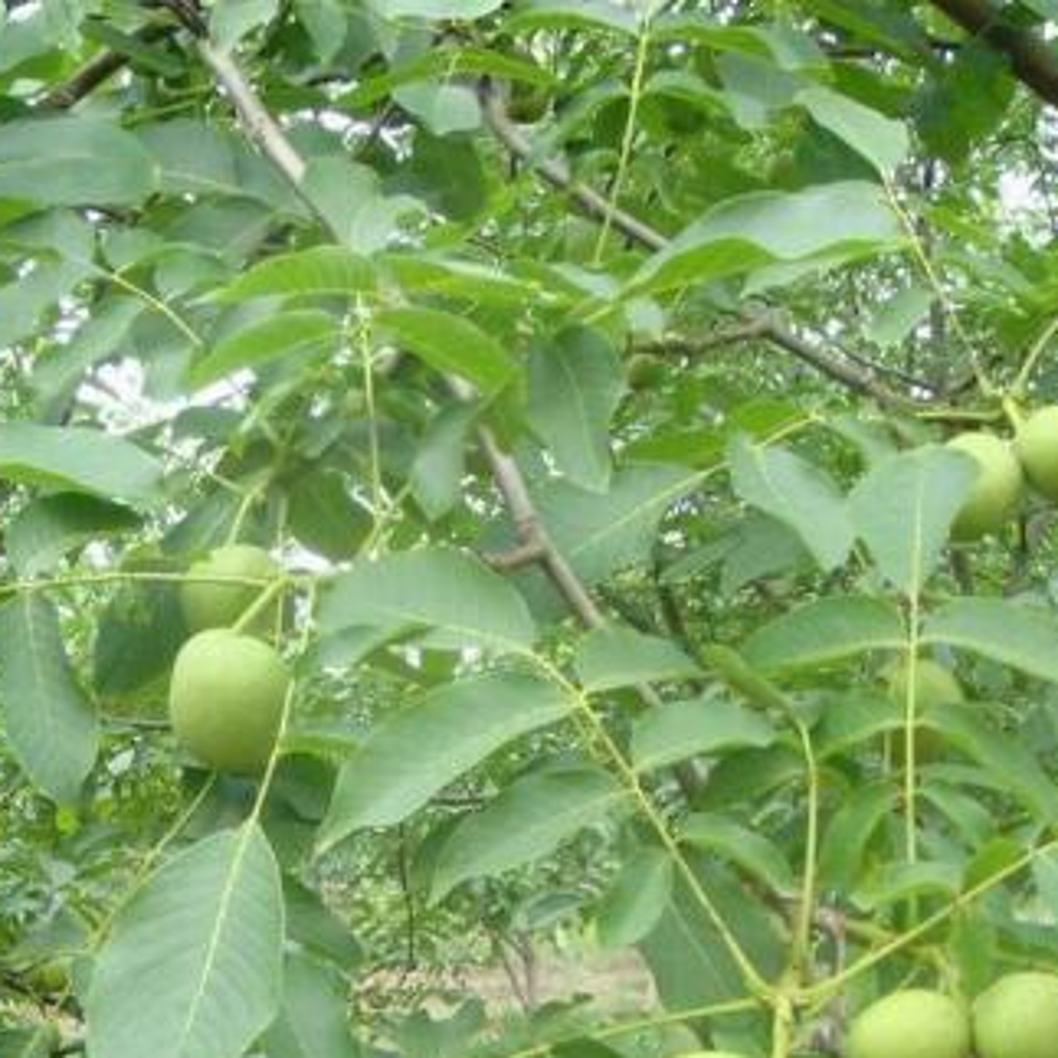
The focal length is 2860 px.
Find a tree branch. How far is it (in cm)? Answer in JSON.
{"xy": [489, 440], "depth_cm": 111.8}
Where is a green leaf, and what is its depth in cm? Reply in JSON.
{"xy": [188, 974], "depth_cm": 91.6}
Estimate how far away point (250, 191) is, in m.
1.239
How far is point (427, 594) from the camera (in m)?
1.002
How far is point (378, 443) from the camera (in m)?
1.141
